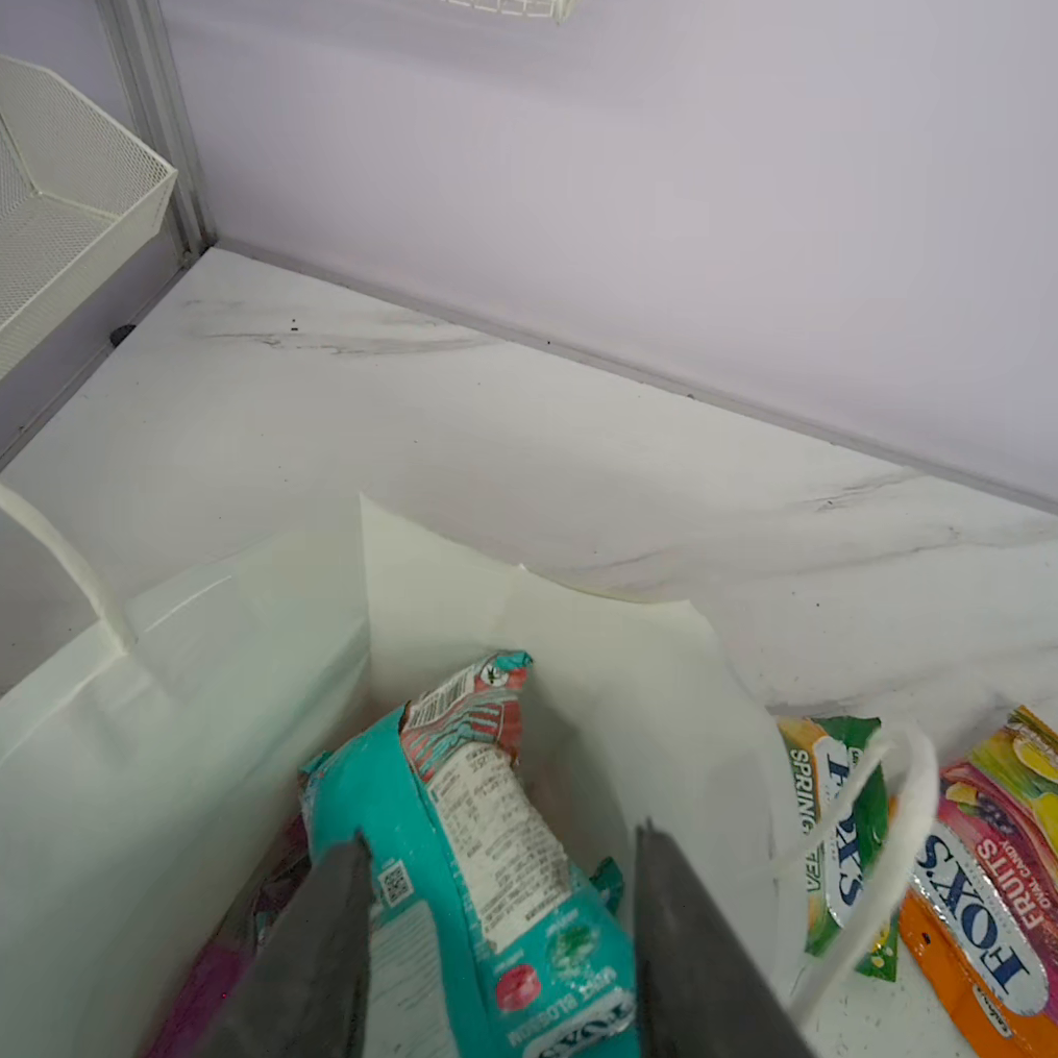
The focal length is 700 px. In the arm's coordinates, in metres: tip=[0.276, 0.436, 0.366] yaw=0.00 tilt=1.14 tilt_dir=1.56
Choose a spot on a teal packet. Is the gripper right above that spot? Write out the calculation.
Teal packet: pixel (501, 987)
Going straight down, the gripper lands at: (480, 996)
Error right in the image ~ 0.007 m
Error up in the image ~ 0.002 m
Image right, in the arm's axes = (cos(yaw), sin(yaw)) = (cos(0.00), sin(0.00)) = (1.000, 0.000)
Image up, in the arm's axes = (-sin(yaw), cos(yaw)) = (0.000, 1.000)
Move = error right * image right + error up * image up = 0.007 * (1.000, 0.000) + 0.002 * (0.000, 1.000) = (0.007, 0.002) m
Goal = tip + move = (0.276, 0.436) + (0.007, 0.002) = (0.283, 0.438) m
Distance to move = sqrt(0.007**2 + 0.002**2) = 0.007 m
Lined up (within 0.02 m)? 0.007 < 0.02, so yes
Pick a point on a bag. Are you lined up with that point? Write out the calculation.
Bag: pixel (105, 809)
Going straight down, the gripper lands at: (480, 996)
Error right in the image ~ -0.123 m
Error up in the image ~ 0.042 m
Image right, in the arm's axes = (cos(yaw), sin(yaw)) = (cos(0.00), sin(0.00)) = (1.000, 0.000)
Image up, in the arm's axes = (-sin(yaw), cos(yaw)) = (0.000, 1.000)
Move = error right * image right + error up * image up = -0.123 * (1.000, 0.000) + 0.042 * (0.000, 1.000) = (-0.123, 0.042) m
Goal = tip + move = (0.276, 0.436) + (-0.123, 0.042) = (0.153, 0.478) m
Distance to move = sqrt((-0.123)**2 + 0.042**2) = 0.130 m
Lined up (within 0.02 m)? 0.130 >= 0.02, so no
